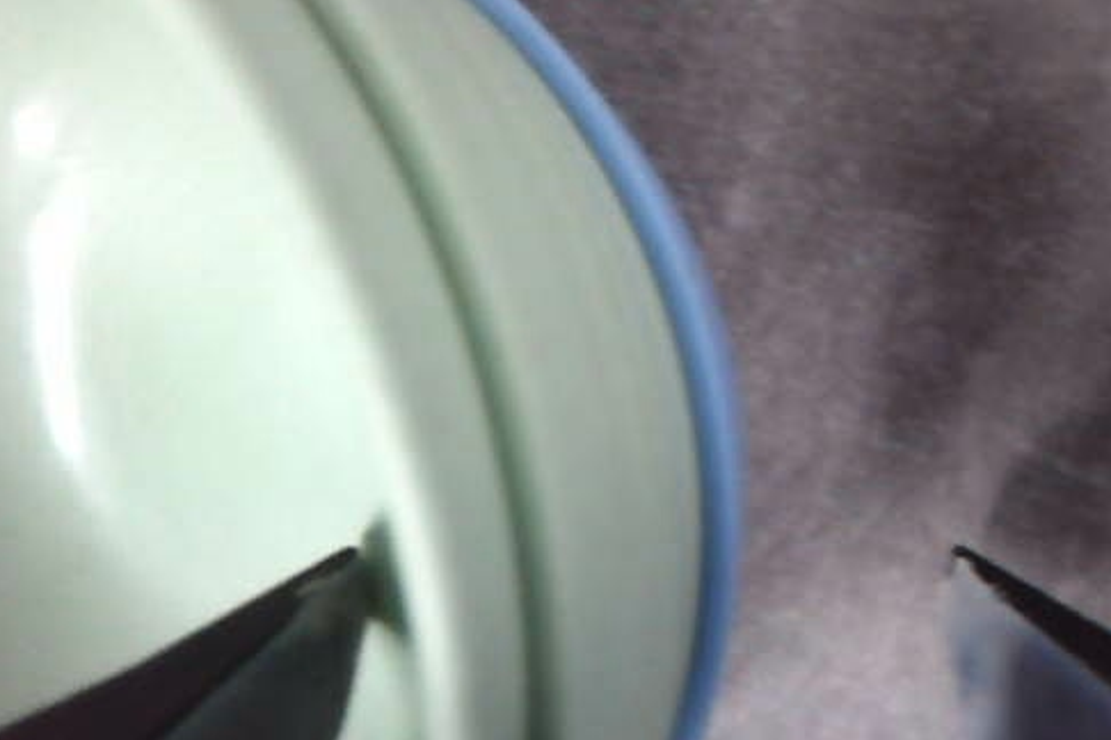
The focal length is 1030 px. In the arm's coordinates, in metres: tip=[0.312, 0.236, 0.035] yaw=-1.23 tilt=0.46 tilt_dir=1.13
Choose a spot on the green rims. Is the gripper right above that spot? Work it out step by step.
Green rims: at (483, 405)
Where the gripper would land: (707, 540)
Gap right in the picture: about 0.008 m, ignoring height (the point only appears left of the landing spot because of the viewpoint)
Gap up in the picture: about 0.027 m
Picture right, in the arm's axes = (cos(yaw), sin(yaw)) = (cos(-1.23), sin(-1.23)) = (0.334, -0.942)
Picture up, in the arm's axes = (-sin(yaw), cos(yaw)) = (0.942, 0.334)
Move = gap right * picture right + gap up * picture up = 0.008 * (0.334, -0.942) + 0.027 * (0.942, 0.334) = (0.028, 0.001) m
New position = tip + move = (0.312, 0.236) + (0.028, 0.001) = (0.340, 0.237) m
Distance to move = sqrt(0.028^2 + 0.001^2) = 0.028 m
Lined up (within 0.02 m)? 0.028 >= 0.02, so no
